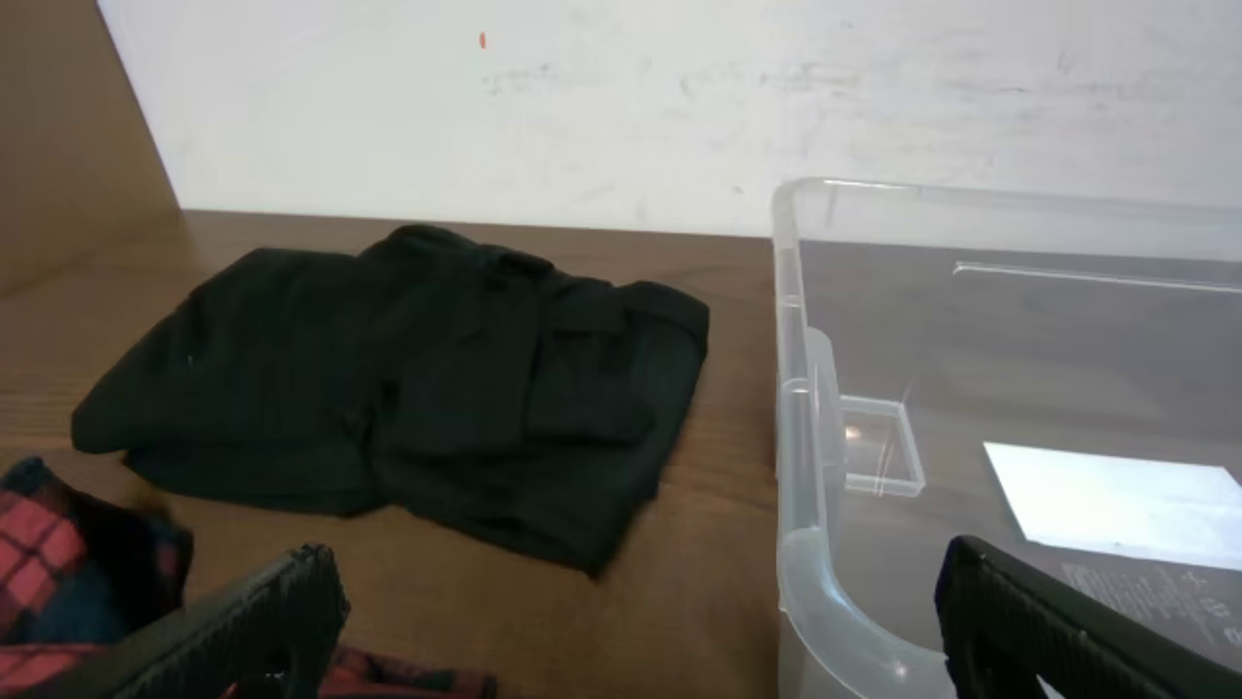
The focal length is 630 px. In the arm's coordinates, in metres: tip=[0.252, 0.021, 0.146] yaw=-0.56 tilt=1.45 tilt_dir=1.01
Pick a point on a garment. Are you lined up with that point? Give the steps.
Garment: at (433, 377)
Spot straight below the gripper: below the picture
Error right in the picture ≈ -0.091 m
Error up in the picture ≈ 0.191 m
Picture right, in the arm's axes = (cos(yaw), sin(yaw)) = (cos(-0.56), sin(-0.56)) = (0.847, -0.531)
Picture up, in the arm's axes = (-sin(yaw), cos(yaw)) = (0.531, 0.847)
Move = error right * picture right + error up * picture up = -0.091 * (0.847, -0.531) + 0.191 * (0.531, 0.847) = (0.024, 0.210) m
Target = tip + move = (0.252, 0.021) + (0.024, 0.210) = (0.276, 0.231) m
Distance to move = sqrt(0.024^2 + 0.210^2) = 0.211 m
Lined up (within 0.02 m)? 0.211 >= 0.02, so no
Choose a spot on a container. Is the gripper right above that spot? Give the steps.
Container: at (1045, 336)
Spot straight below the gripper: below the picture
Error right in the picture ≈ 0.230 m
Error up in the picture ≈ 0.229 m
Picture right, in the arm's axes = (cos(yaw), sin(yaw)) = (cos(-0.56), sin(-0.56)) = (0.847, -0.531)
Picture up, in the arm's axes = (-sin(yaw), cos(yaw)) = (0.531, 0.847)
Move = error right * picture right + error up * picture up = 0.230 * (0.847, -0.531) + 0.229 * (0.531, 0.847) = (0.316, 0.072) m
Target = tip + move = (0.252, 0.021) + (0.316, 0.072) = (0.568, 0.093) m
Distance to move = sqrt(0.316^2 + 0.072^2) = 0.324 m
Lined up (within 0.02 m)? 0.324 >= 0.02, so no
